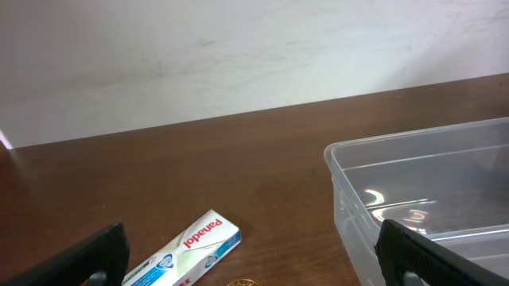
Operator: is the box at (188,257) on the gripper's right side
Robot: nope
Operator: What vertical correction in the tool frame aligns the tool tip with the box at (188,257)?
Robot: Move 14.1 cm down.
